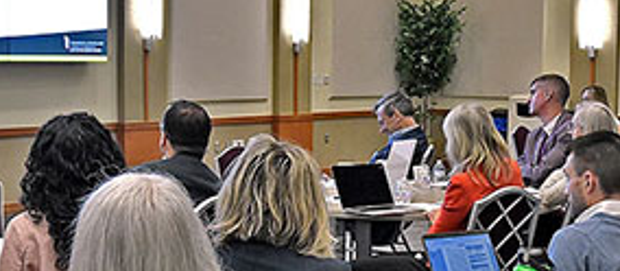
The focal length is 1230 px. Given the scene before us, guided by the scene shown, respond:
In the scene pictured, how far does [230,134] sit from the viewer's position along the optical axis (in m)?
11.7

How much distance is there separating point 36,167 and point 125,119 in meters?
7.23

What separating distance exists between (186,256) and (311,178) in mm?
953

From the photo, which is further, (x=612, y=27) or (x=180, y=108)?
(x=612, y=27)

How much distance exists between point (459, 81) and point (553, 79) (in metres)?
5.91

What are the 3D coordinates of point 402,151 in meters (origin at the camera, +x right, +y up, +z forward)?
(0.54, -0.10, 7.18)

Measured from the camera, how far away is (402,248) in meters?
7.99

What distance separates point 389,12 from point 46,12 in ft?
16.8

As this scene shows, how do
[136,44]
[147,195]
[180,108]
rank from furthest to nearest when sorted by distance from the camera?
[136,44] > [180,108] > [147,195]

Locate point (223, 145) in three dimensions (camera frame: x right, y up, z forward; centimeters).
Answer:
(-81, -9, 1154)

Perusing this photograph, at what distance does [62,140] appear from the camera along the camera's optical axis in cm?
340

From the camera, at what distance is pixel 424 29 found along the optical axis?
13.8 m

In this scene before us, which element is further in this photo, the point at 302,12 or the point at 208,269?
the point at 302,12

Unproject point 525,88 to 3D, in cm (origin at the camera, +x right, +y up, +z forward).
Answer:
(239, 52, 1370)

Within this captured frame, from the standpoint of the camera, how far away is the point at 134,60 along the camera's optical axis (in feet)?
34.8

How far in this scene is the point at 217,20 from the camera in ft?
37.7

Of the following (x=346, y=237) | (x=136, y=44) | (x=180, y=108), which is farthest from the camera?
(x=136, y=44)

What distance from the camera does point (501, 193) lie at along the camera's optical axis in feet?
18.3

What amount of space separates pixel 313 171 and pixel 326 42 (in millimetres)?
9755

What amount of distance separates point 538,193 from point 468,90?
815cm

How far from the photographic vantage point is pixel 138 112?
1069 cm

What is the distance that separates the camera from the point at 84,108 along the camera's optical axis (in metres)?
10.3

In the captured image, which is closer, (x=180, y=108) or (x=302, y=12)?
(x=180, y=108)
